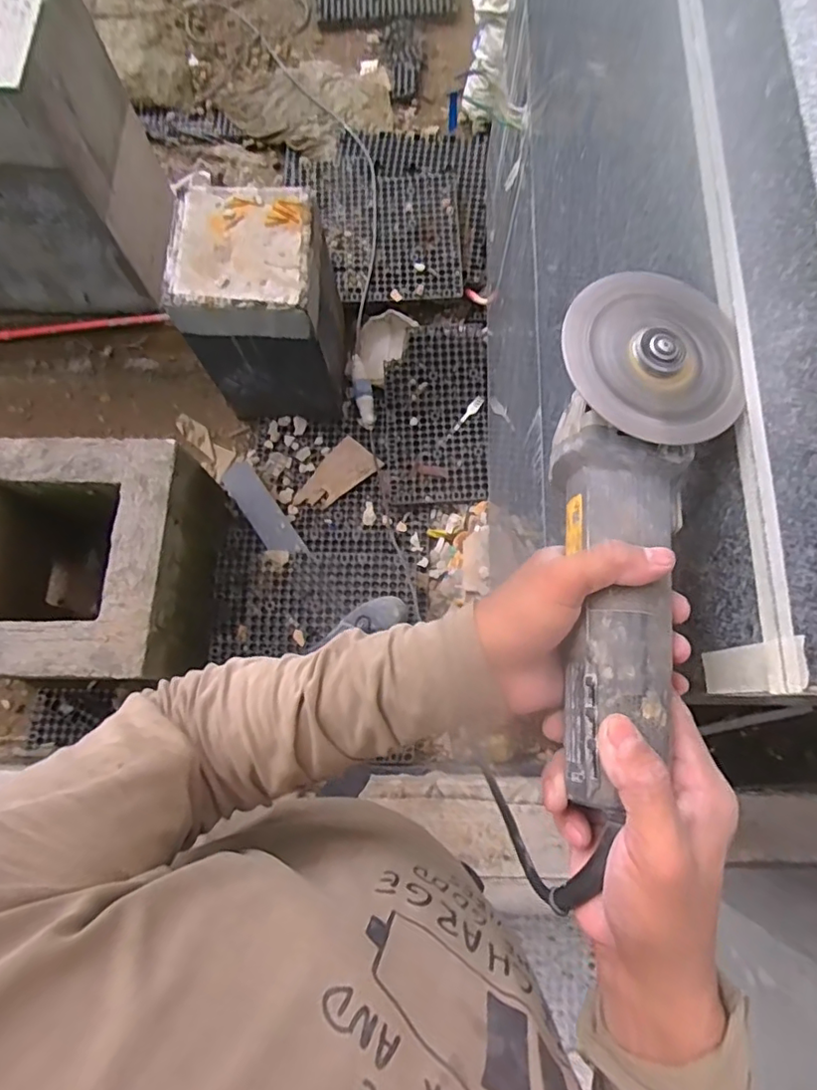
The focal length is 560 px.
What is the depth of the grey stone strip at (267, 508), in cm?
148.5
